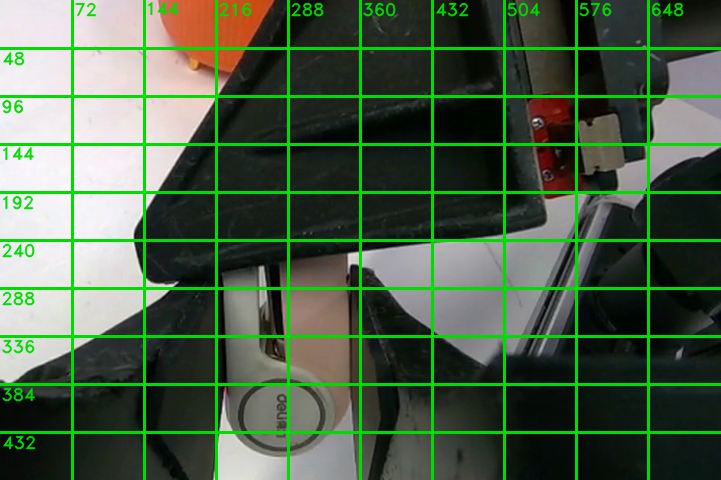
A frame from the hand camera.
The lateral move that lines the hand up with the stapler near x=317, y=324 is 7 mm to the right.
